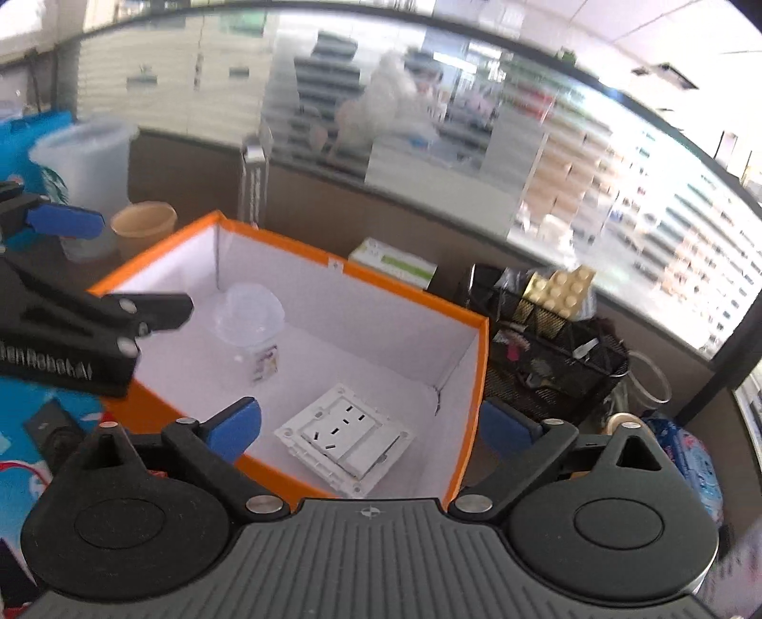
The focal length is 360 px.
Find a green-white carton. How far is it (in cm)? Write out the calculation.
Position in the image: (393, 262)
Endpoints: (356, 247), (432, 278)
Size in pixels = sqrt((432 - 356)^2 + (278 - 247)^2) = 82 px
Physical size: about 9.4 cm
Depth = focal length * physical size / size in pixels = 360 * 9.4 / 82 = 41.3 cm
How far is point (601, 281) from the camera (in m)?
0.346
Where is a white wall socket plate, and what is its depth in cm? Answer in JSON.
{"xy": [344, 438], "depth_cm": 25.9}
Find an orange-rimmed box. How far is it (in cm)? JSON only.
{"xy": [481, 376], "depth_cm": 23.9}
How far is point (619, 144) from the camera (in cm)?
26.2
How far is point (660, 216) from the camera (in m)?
0.277
